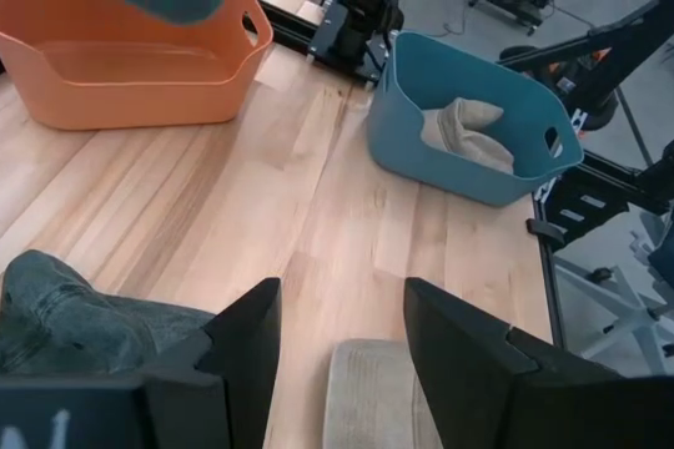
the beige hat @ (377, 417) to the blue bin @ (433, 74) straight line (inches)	19.3
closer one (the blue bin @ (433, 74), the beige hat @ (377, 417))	beige hat
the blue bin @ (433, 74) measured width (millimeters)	280
